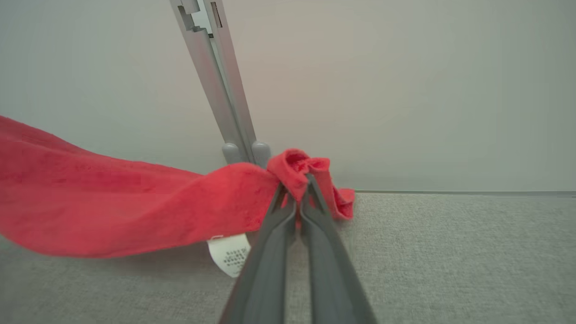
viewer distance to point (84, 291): 16.7 cm.
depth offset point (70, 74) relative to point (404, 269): 29.1 cm.
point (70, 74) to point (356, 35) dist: 56.4 cm.
